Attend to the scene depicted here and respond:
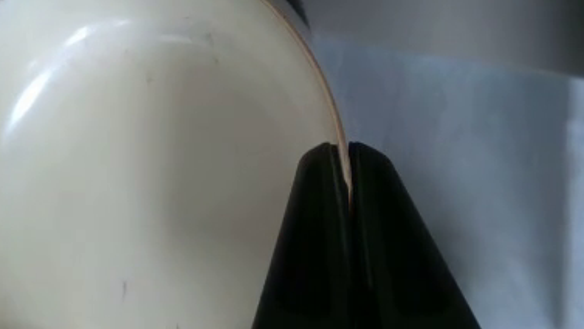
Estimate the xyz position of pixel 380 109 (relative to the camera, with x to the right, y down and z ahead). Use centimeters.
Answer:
(14.3, -8.9, 81.6)

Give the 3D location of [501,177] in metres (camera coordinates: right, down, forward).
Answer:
(0.327, 0.021, 0.779)

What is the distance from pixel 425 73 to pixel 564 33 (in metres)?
0.202

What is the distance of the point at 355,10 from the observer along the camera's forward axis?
72.9cm

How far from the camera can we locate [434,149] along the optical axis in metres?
0.800

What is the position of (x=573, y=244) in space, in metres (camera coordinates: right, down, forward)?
(0.431, 0.122, 0.756)

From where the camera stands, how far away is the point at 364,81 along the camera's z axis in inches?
32.26

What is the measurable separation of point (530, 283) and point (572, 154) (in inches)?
8.22

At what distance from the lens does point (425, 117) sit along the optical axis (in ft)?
2.627

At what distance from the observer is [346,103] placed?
82.5 centimetres

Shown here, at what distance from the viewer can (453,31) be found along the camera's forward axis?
71.1 cm

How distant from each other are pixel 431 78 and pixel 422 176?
15.5 cm

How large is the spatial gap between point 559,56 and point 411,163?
0.858 ft

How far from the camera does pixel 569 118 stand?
0.750 metres

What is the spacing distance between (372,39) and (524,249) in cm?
39.9

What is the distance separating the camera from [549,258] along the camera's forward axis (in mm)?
766

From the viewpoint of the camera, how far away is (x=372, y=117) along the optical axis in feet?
2.693

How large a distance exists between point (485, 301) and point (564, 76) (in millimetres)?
363
